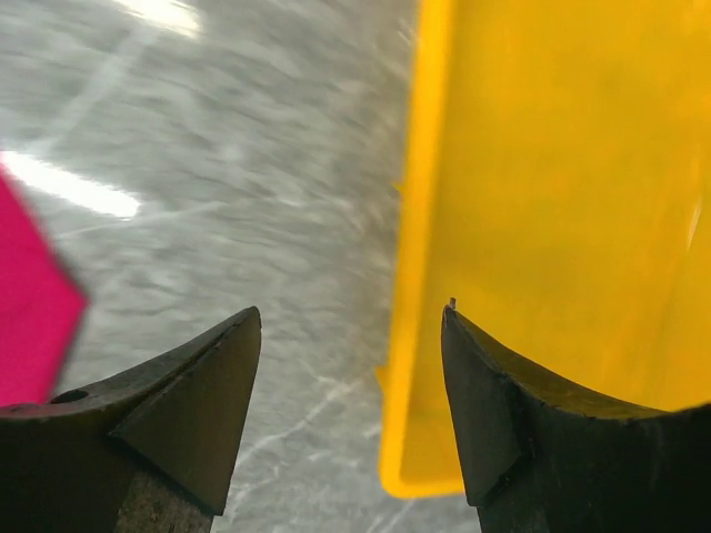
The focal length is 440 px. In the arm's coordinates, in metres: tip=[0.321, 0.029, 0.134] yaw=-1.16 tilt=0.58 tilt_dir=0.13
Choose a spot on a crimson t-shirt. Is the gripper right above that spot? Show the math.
Crimson t-shirt: pixel (33, 322)
Where the gripper would land: (320, 228)
Error right in the image ≈ -0.168 m
Error up in the image ≈ -0.047 m
Image right, in the arm's axes = (cos(yaw), sin(yaw)) = (cos(-1.16), sin(-1.16)) = (0.399, -0.917)
Image up, in the arm's axes = (-sin(yaw), cos(yaw)) = (0.917, 0.399)
Move = error right × image right + error up × image up = -0.168 × (0.399, -0.917) + (-0.047) × (0.917, 0.399) = (-0.110, 0.135) m
New position = tip + move = (0.321, 0.029) + (-0.110, 0.135) = (0.211, 0.164) m
Length of the move = √((-0.110)² + 0.135²) = 0.174 m
Lined up (within 0.02 m)? 0.174 ≥ 0.02, so no
